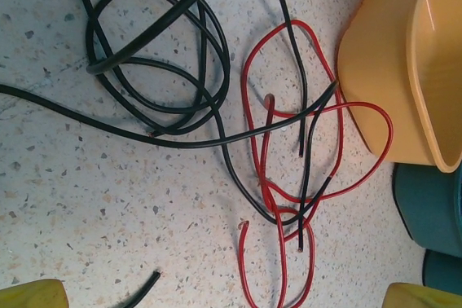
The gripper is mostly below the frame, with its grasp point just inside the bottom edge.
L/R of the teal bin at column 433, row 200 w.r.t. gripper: right
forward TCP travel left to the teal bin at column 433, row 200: 20.9 cm
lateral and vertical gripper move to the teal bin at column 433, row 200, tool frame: right by 21.1 cm; down by 8.8 cm
